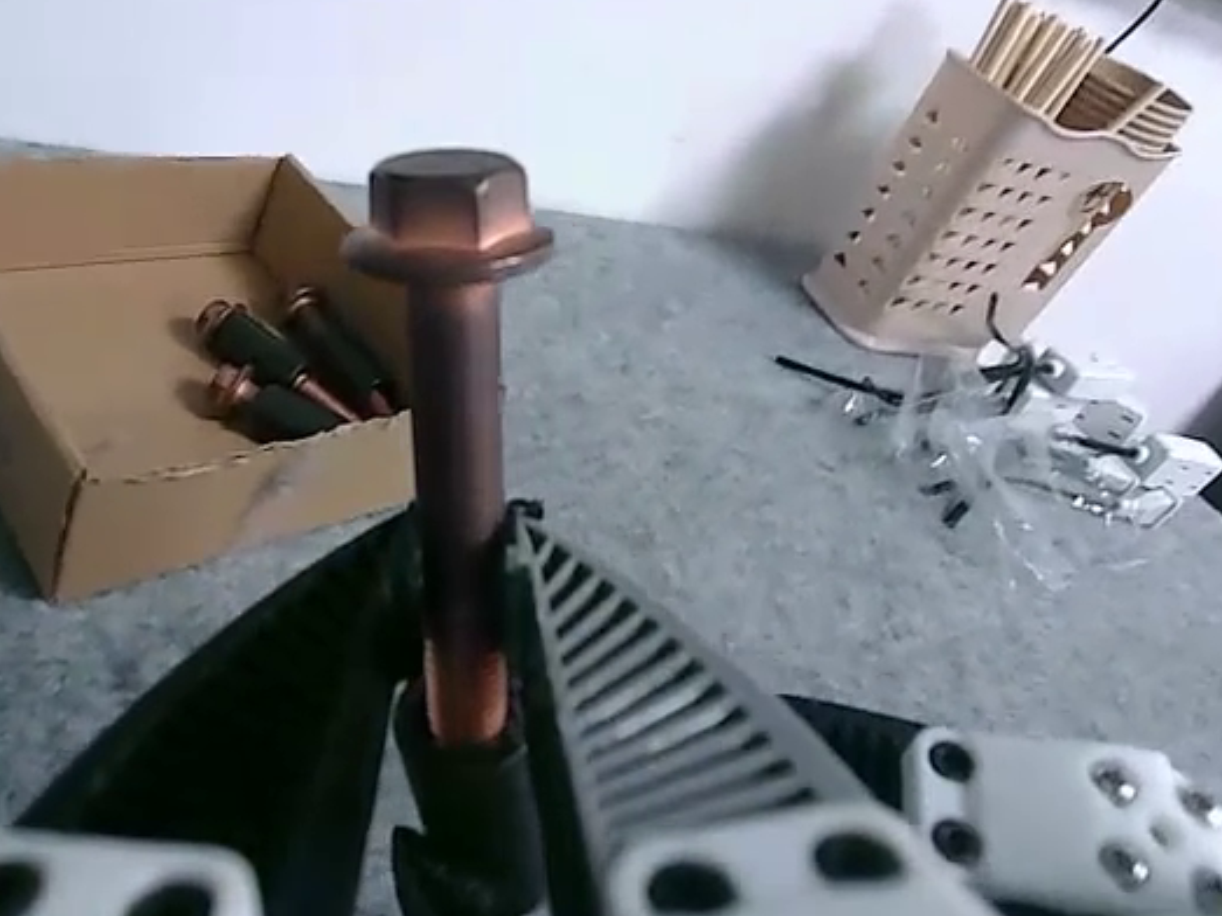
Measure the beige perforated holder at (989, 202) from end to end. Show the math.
Physical size ≈ 15.3 cm
Opposite edges: (903, 352), (1050, 122)
Apparent size = √((1050 - 903)² + (352 - 122)²) = 273 px
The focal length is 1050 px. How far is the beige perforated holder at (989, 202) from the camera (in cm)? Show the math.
Depth = focal length × physical size / apparent size = 1050 × 15.3 / 273 = 58.8 cm
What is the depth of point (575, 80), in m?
0.560
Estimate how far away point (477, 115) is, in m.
0.550
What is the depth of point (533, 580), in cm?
11.0
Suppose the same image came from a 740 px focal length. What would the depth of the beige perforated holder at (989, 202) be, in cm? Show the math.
Depth = focal length × physical size / apparent size = 740 × 15.3 / 273 = 41.5 cm
